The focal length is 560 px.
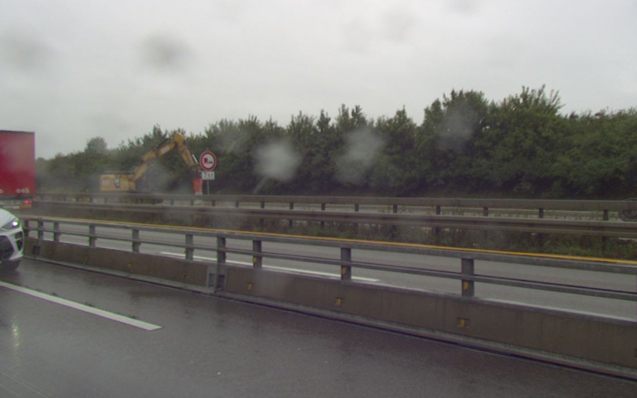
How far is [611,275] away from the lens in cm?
877

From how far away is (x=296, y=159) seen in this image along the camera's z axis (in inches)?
2070

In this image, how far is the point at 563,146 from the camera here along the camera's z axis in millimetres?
36185

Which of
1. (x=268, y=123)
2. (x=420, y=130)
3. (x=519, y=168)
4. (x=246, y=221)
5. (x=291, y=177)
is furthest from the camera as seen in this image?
(x=268, y=123)

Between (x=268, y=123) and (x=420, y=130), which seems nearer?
(x=420, y=130)

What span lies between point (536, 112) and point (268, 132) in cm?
2725

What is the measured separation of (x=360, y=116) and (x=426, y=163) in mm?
10403

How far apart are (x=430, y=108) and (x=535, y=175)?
996 centimetres

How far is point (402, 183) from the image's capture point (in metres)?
43.4

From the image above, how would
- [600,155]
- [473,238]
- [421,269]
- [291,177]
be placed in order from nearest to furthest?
[421,269] → [473,238] → [600,155] → [291,177]

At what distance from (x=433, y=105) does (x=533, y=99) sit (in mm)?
7299

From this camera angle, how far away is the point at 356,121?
5116 cm

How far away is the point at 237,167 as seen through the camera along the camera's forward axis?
55.4 meters

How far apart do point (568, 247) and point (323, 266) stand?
5.47 metres

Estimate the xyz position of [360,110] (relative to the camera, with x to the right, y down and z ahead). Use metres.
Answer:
(3.78, -7.74, 50.42)

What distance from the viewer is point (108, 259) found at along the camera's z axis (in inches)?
379

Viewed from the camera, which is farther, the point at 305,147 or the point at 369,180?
the point at 305,147

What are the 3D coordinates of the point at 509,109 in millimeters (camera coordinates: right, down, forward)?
(13792, -6251, 40059)

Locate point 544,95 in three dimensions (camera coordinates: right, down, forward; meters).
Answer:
(15.85, -7.07, 38.86)

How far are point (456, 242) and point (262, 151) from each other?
42684mm

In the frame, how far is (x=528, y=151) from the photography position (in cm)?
3779

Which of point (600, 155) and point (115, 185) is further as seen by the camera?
point (115, 185)

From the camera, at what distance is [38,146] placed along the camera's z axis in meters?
26.2
